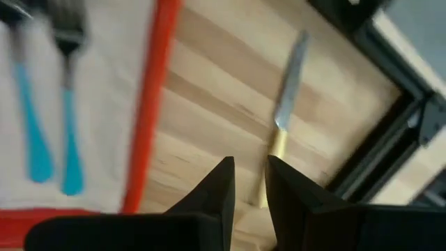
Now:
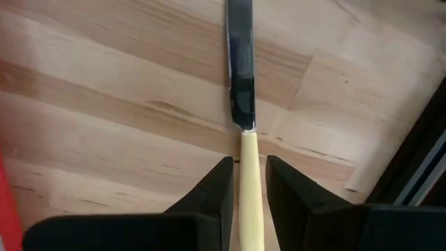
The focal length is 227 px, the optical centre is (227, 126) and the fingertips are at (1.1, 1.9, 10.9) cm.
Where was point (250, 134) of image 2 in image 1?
[283, 131]
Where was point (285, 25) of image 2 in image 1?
[314, 76]
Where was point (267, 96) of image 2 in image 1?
[297, 113]
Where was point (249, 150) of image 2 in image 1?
[280, 141]
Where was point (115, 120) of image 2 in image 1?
[213, 111]
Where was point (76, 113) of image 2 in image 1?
[191, 103]
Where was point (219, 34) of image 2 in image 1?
[280, 74]
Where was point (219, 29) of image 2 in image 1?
[281, 71]
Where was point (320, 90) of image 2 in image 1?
[321, 114]
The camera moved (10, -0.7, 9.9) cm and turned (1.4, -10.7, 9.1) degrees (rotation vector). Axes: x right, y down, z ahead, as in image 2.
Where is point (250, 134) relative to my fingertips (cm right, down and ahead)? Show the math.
Match in image 1: (283, 131)
Lens distortion: small
Corrected for the turn = (283, 131) rotated by (-1.4, 10.7, -9.1) degrees = (331, 124)
Shift in x = 331 − 250 = 81 px
Pixels from centre = 331 − 227 = 104 px
Depth = (focal length × move right − pixels from centre × move ahead) ÷ shift = (227 × 10 − 104 × 9.9) ÷ 81 = (2270 − 1029.6) ÷ 81 = 1240.4 ÷ 81 = 15.3 cm
Right of the camera = (x − centre x) × depth ÷ focal length = (250 − 227) × 15.3 ÷ 227 = 1.6 cm
Down from the camera = (y − centre y) × depth ÷ focal length = (134 − 126) × 15.3 ÷ 227 = 0.5 cm
From the fingertips = (right, down, depth) − fingertips = (1.6, 0.5, 15.3) − (1.1, 1.9, 10.9) = (0.5, -1.4, 4.4) cm
Between the fingers? no
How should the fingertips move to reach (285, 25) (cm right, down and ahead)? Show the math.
Match in image 1: (314, 76)
Lens distortion: small
Corrected for the turn = (314, 76) rotated by (-1.4, 10.7, -9.1) degrees = (356, 60)
Shift in x = 356 − 285 = 71 px
Pixels from centre = 356 − 227 = 129 px
Depth = (focal length × move right − pixels from centre × move ahead) ÷ shift = (227 × 10 − 129 × 9.9) ÷ 71 = (2270 − 1277.1) ÷ 71 = 992.9 ÷ 71 = 14.0 cm
Right of the camera = (x − centre x) × depth ÷ focal length = (285 − 227) × 14.0 ÷ 227 = 3.6 cm
Down from the camera = (y − centre y) × depth ÷ focal length = (25 − 126) × 14.0 ÷ 227 = -6.2 cm
From the fingertips = (right, down, depth) − fingertips = (3.6, -6.2, 14.0) − (1.1, 1.9, 10.9) = (2.5, -8.1, 3.1) cm
Between the fingers? no
